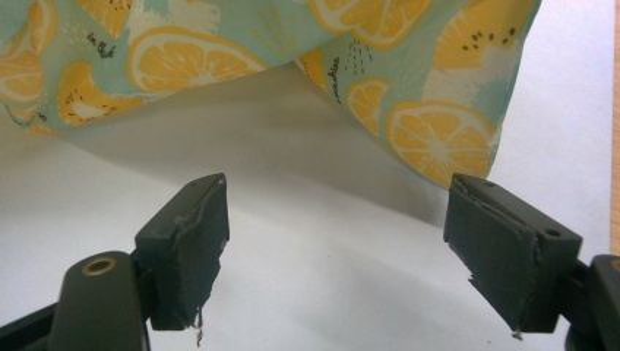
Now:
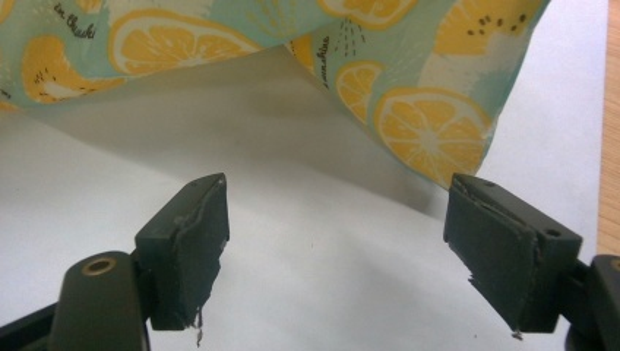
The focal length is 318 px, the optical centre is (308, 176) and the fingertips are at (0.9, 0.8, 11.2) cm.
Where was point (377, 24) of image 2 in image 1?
[383, 43]
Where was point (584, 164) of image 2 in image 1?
[594, 172]
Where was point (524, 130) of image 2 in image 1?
[532, 140]
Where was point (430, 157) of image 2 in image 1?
[441, 165]
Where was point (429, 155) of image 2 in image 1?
[440, 163]
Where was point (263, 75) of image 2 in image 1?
[279, 93]
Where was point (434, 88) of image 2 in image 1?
[438, 101]
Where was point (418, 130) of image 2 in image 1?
[427, 141]
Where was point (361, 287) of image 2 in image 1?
[366, 293]
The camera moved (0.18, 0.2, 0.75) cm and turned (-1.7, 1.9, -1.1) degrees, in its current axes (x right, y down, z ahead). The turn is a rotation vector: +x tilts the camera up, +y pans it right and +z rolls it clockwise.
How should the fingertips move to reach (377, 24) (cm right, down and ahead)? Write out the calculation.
In image 1: (383, 43)
Lens distortion: small, but the point shifts too little to triangulate reliably
Estimated depth ≈ 11.8 cm
Right of the camera = (x − centre x) × depth ÷ focal length = (377 − 308) × 11.8 ÷ 318 = 2.6 cm
Down from the camera = (y − centre y) × depth ÷ focal length = (24 − 176) × 11.8 ÷ 318 = -5.6 cm
From the fingertips = (right, down, depth) − fingertips = (2.6, -5.6, 11.8) − (0.9, 0.8, 11.2) = (1.7, -6.4, 0.6) cm
Between the fingers? no
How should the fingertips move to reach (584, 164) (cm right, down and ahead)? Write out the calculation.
In image 1: (594, 172)
Lens distortion: small
Without the rotation = (594, 172) rotated by (1.7, -1.9, 1.1) degrees = (576, 168)
Disparity in x = 576 − 584 = -8 px, too small to triangulate
Estimated depth ≈ 16.9 cm
Right of the camera = (x − centre x) × depth ÷ focal length = (584 − 308) × 16.9 ÷ 318 = 14.7 cm
Down from the camera = (y − centre y) × depth ÷ focal length = (164 − 176) × 16.9 ÷ 318 = -0.6 cm
From the fingertips = (right, down, depth) − fingertips = (14.7, -0.6, 16.9) − (0.9, 0.8, 11.2) = (13.8, -1.4, 5.7) cm
Between the fingers? no
